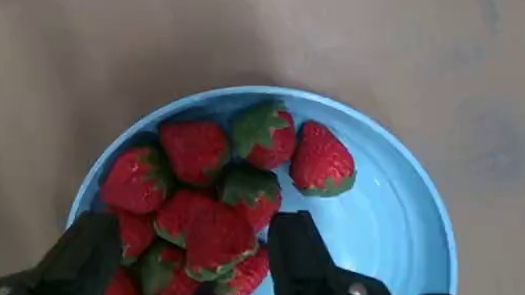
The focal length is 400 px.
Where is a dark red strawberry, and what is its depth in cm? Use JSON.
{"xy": [322, 171], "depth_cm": 18.5}
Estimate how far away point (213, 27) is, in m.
0.21
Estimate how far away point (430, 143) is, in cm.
21.2
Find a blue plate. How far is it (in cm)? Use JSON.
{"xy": [385, 229], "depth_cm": 21.4}
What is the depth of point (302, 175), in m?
0.19
